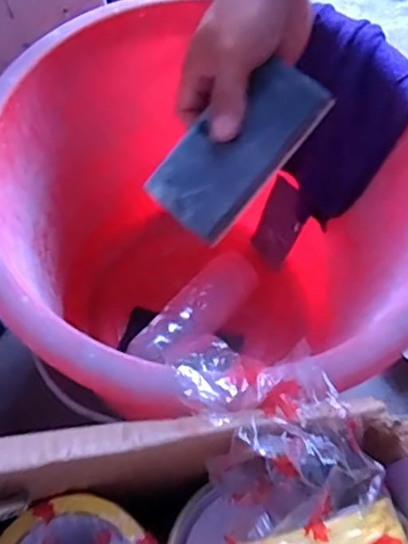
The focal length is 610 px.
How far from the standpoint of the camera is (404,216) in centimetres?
50.5

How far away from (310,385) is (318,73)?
274mm

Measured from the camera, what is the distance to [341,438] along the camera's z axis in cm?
34.3

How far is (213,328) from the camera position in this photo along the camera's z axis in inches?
28.41

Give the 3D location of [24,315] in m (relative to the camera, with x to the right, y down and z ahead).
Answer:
(-0.114, 0.027, 0.386)

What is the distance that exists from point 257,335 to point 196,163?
35.2cm

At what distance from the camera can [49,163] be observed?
0.572 m

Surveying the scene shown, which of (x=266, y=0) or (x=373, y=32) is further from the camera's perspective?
(x=373, y=32)

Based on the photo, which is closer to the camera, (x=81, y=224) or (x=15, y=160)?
(x=15, y=160)

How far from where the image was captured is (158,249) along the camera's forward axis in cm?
79.9

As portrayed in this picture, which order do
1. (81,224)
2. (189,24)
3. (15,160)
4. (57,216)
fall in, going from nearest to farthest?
(15,160) < (189,24) < (57,216) < (81,224)

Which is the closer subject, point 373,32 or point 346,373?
point 346,373

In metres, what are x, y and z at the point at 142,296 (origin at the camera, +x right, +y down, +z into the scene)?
(-0.082, 0.031, 0.805)

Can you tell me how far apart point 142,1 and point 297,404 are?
1.184 ft

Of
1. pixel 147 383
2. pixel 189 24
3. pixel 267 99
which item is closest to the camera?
pixel 147 383

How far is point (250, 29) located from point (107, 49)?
18.8 centimetres

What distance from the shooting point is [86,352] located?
0.377 m

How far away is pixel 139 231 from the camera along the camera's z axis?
2.529 feet

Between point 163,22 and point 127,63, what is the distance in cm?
5.0

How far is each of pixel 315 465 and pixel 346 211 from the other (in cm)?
32.8

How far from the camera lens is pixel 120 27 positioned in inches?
20.55

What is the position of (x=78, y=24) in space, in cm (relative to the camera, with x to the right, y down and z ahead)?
(-10.6, -20.9, 50.0)

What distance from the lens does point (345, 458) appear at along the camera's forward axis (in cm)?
33.3
